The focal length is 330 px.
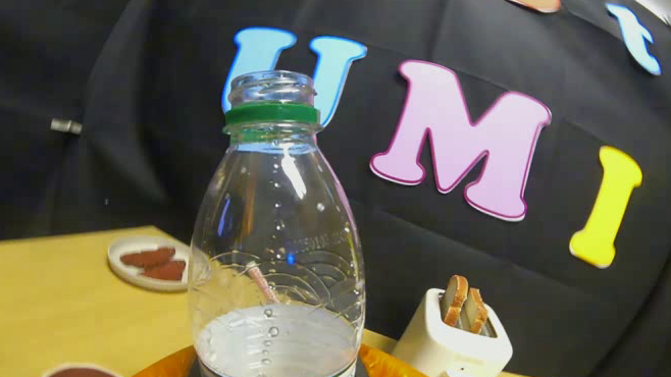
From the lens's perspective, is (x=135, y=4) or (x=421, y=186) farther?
(x=135, y=4)

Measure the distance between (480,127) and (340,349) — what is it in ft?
2.079

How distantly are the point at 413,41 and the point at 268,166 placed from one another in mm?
696

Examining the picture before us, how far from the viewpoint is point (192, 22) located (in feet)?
2.587

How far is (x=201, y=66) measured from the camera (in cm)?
77.4

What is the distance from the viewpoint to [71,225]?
2.721ft

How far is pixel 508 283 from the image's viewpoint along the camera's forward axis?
1.963 feet

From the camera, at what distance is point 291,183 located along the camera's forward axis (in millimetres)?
97

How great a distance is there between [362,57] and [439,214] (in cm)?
40.7

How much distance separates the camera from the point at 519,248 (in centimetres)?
59.8

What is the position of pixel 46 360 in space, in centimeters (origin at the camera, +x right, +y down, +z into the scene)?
(-31.9, 22.2, 21.9)

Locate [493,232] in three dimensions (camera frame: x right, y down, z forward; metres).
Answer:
(0.317, 0.094, 0.610)

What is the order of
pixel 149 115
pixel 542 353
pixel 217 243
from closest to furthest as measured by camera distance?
pixel 217 243 < pixel 542 353 < pixel 149 115

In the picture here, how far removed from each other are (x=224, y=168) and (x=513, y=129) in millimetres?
659

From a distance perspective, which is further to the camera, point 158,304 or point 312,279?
point 158,304

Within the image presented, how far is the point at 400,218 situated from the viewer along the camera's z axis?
2.129 ft

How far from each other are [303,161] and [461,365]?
1.038 feet

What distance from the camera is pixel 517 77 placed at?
0.608 metres

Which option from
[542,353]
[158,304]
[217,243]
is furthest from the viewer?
[542,353]

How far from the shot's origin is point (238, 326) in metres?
0.088

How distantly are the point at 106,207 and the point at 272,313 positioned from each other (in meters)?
1.021

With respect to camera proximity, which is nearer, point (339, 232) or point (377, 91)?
point (339, 232)

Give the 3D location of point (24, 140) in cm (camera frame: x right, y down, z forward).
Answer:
(-89.7, -19.1, 65.8)
